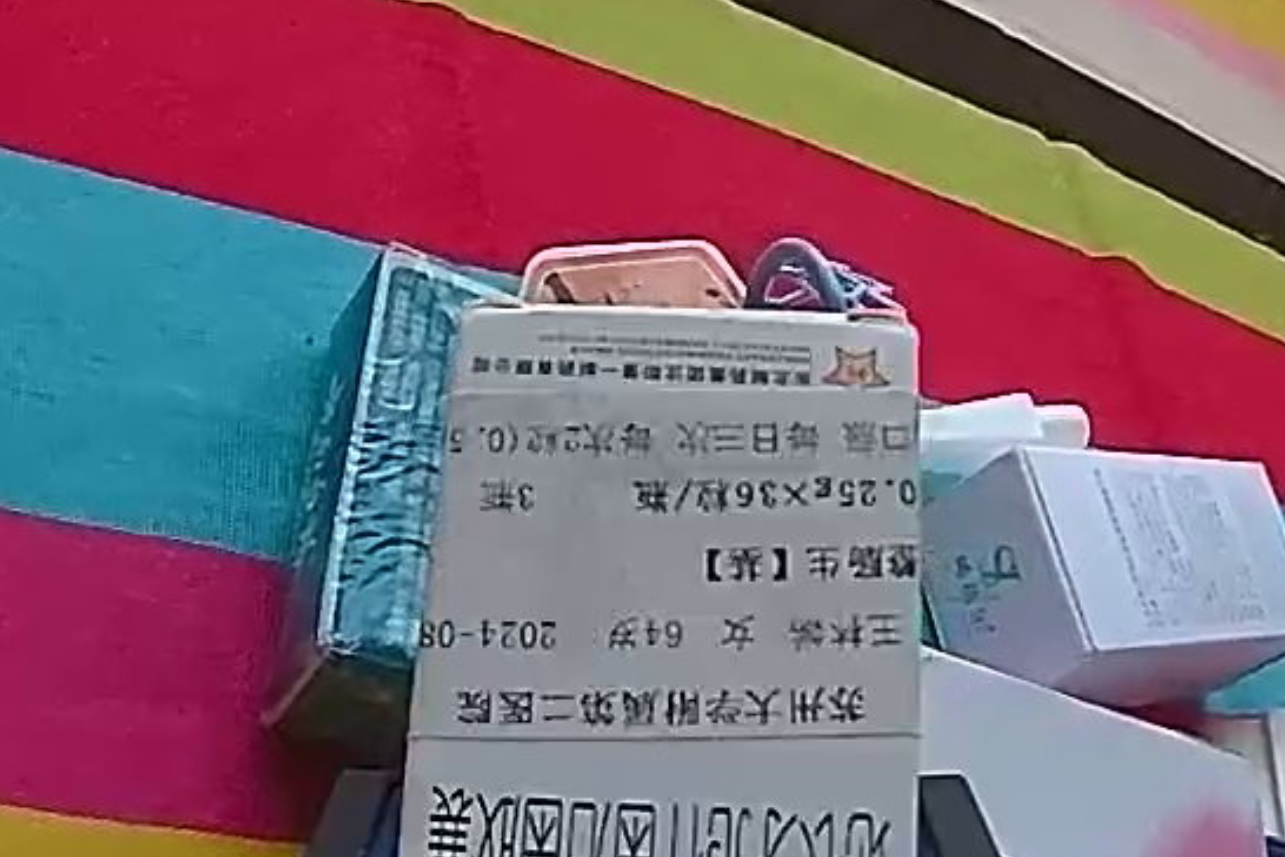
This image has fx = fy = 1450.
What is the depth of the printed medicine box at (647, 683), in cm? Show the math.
Physical size: about 3.9 cm
Edges: (416, 674), (919, 695)
Size in pixels = sqrt((919 - 416)^2 + (695 - 674)^2) = 503 px
Distance = focal length * physical size / size in pixels = 1450 * 3.9 / 503 = 11.2 cm
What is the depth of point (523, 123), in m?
0.287
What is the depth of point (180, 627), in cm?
19.5
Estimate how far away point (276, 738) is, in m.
0.194
